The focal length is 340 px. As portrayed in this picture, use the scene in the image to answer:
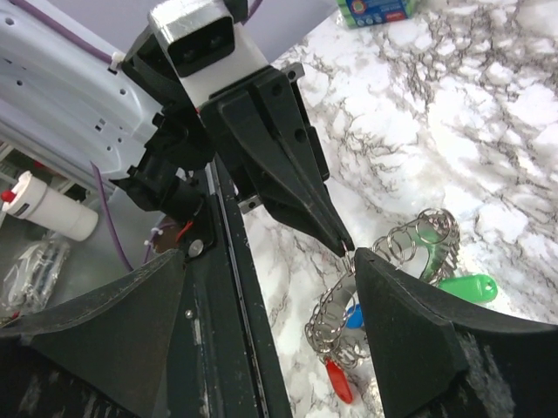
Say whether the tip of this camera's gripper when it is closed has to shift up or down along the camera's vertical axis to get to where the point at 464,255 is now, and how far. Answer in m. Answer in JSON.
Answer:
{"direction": "down", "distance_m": 0.021}

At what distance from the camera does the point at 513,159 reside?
0.328 metres

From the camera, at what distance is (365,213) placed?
39.3cm

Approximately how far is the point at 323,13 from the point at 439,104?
40.2cm

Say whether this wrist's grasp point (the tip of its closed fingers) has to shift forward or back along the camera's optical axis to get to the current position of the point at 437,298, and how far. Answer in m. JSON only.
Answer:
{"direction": "back", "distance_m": 0.061}

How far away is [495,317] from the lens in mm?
72

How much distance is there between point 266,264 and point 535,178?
0.299 meters

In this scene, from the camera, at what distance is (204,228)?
0.535 meters

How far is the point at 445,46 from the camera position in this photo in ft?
1.485

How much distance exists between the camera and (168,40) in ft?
0.593

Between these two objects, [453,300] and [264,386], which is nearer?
[453,300]

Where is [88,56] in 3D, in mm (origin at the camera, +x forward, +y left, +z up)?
(302, 172, 138)

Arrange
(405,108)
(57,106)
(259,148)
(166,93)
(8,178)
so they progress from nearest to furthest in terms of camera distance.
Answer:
(259,148)
(166,93)
(57,106)
(405,108)
(8,178)

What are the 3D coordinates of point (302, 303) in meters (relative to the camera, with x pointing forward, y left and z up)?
(0.380, -0.024, -0.103)

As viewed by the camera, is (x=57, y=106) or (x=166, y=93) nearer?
(x=166, y=93)

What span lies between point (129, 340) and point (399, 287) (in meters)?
0.077

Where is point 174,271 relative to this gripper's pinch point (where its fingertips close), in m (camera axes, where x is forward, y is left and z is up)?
(-0.013, 0.036, -0.004)

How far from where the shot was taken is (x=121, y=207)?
754 millimetres

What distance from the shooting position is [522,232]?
292 mm

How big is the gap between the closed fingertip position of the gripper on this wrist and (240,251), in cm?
33.9

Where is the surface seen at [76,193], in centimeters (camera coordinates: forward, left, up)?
(232.8, 140.6, 11.7)

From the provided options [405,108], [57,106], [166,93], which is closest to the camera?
[166,93]

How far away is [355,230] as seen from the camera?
389 millimetres

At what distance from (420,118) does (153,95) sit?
30.6 cm

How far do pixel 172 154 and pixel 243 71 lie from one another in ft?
0.544

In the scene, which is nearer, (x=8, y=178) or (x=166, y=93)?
(x=166, y=93)

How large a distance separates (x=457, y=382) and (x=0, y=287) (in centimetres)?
97.2
